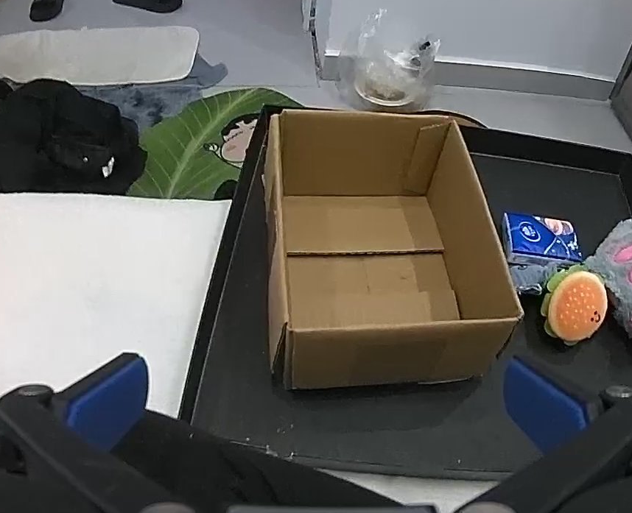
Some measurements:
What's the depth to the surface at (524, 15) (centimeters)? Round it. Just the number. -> 122
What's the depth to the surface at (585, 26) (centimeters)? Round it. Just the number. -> 124
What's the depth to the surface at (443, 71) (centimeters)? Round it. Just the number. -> 133
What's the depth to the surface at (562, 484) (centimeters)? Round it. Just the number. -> 7
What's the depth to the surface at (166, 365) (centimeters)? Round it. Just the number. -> 38
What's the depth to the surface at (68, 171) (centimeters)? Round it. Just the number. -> 94
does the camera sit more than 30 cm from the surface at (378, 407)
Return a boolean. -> true
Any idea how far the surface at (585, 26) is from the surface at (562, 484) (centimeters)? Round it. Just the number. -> 151
